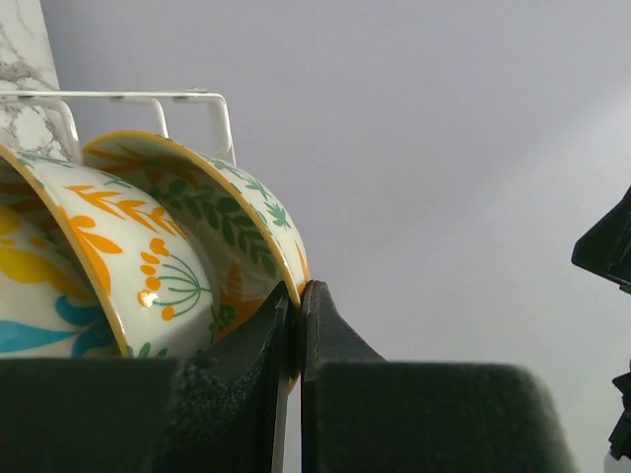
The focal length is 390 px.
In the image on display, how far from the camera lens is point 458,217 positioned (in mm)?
548

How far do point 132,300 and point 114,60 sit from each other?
48.6 cm

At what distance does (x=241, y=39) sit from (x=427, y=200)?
1.055 ft

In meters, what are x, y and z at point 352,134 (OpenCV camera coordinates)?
(0.045, -0.143, 0.517)

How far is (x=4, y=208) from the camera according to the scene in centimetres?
10.6

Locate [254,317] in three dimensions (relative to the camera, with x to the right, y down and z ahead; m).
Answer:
(-0.017, 0.020, 0.103)

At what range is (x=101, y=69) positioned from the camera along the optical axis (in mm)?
468

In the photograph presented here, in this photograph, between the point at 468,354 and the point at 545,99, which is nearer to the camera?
the point at 545,99

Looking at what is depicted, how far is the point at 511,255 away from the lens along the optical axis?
1.851 feet

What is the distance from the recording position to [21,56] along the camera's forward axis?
37.0 cm

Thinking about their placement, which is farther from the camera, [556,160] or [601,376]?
[601,376]

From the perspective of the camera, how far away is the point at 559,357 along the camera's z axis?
610 mm

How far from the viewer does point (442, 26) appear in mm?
490

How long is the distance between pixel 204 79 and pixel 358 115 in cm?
20.2

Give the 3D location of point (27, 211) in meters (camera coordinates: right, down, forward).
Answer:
(-0.084, -0.009, 0.109)

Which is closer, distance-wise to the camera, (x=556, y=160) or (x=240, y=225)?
(x=240, y=225)

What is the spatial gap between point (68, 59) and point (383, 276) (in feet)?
1.59

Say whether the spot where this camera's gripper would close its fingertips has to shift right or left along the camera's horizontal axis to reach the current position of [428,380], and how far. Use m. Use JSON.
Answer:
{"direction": "right", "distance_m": 0.017}

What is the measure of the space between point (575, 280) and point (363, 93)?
1.374 ft

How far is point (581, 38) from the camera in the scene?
1.634 feet

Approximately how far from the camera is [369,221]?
0.55 meters

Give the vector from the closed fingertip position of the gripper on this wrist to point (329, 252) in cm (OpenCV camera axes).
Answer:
(2.2, -0.3, 40.3)

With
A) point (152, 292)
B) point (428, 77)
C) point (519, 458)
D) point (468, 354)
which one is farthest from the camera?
point (468, 354)

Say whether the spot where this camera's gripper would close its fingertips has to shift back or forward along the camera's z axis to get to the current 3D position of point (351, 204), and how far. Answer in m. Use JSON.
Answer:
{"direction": "forward", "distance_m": 0.389}

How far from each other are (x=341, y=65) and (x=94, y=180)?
1.464ft

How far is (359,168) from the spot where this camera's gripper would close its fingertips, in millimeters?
401

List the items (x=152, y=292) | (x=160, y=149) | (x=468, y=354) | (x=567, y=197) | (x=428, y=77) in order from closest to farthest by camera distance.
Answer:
(x=152, y=292) → (x=160, y=149) → (x=428, y=77) → (x=567, y=197) → (x=468, y=354)
